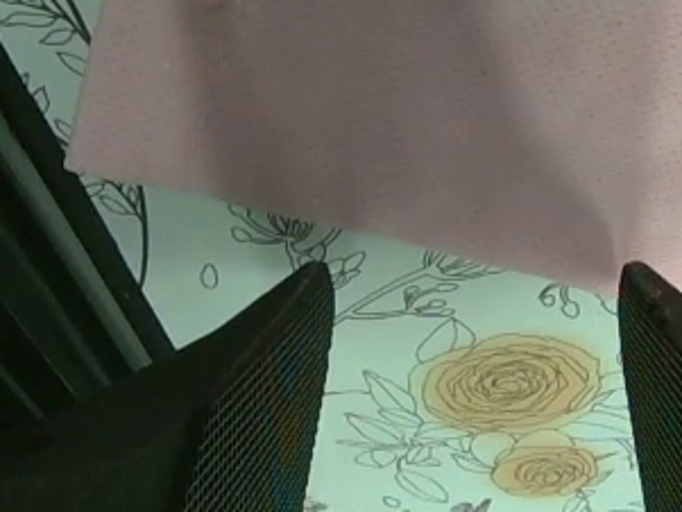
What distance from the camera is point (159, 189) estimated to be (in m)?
0.147

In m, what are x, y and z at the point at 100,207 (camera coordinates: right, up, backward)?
(-0.038, 0.008, -0.151)

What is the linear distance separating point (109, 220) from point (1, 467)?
0.088 m

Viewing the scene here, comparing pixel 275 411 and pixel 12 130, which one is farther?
pixel 12 130

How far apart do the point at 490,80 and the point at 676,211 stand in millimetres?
44

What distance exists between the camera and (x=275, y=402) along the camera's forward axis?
11.0 centimetres

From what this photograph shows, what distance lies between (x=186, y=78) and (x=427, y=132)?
1.41 inches

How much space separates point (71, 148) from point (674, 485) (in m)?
0.098

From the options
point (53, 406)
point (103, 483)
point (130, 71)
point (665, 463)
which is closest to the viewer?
point (103, 483)

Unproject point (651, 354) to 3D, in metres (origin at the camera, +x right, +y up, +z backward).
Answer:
(0.041, -0.013, -0.114)

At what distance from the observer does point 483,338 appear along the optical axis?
0.578 feet

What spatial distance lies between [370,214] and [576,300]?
4.5cm

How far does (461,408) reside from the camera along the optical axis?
7.77 inches

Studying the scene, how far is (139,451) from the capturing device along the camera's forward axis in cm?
7.6

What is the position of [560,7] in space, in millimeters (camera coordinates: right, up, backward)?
(29, 33, -115)

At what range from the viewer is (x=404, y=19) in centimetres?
11.8

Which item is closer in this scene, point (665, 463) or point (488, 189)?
point (665, 463)

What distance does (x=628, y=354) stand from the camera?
0.432ft

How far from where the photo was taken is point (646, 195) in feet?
0.468

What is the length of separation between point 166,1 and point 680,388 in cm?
8.1

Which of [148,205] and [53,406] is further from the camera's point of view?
[53,406]

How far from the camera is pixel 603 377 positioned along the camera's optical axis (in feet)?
0.610

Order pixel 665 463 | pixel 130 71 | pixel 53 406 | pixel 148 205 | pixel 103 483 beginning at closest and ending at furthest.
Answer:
pixel 103 483
pixel 665 463
pixel 130 71
pixel 148 205
pixel 53 406
